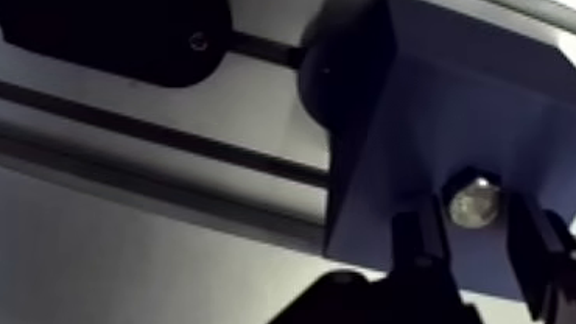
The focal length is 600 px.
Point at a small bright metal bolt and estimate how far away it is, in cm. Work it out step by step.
Location: (474, 203)
Edge pixels: (456, 225), (496, 185)
Span in pixels = sqrt((496 - 456)**2 + (225 - 185)**2) = 57 px
Physical span ~ 1.7 cm
Depth = focal length * physical span / span in pixels = 600 * 1.7 / 57 = 17.9 cm
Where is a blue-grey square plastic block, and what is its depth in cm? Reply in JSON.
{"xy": [441, 95], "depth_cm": 16.7}
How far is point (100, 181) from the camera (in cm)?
25.3
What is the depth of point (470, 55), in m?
0.178
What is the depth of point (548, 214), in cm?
16.7
